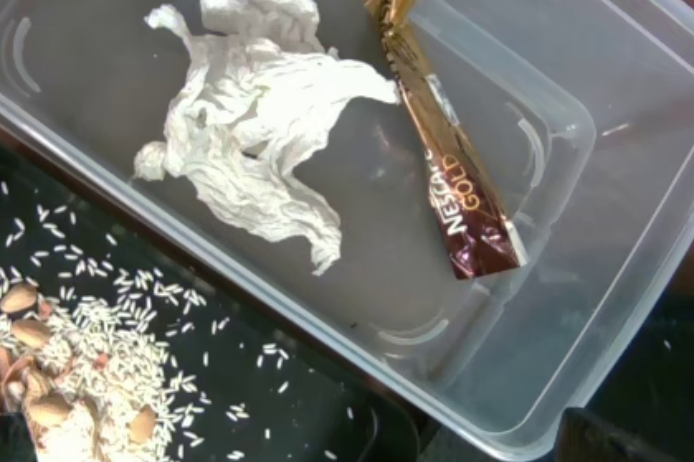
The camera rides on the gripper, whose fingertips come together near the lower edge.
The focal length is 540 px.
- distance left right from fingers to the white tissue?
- Left 1.3 centimetres.
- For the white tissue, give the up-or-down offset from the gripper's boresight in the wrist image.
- Up 3.1 centimetres.
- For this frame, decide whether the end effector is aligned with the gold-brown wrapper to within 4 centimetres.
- Nope.
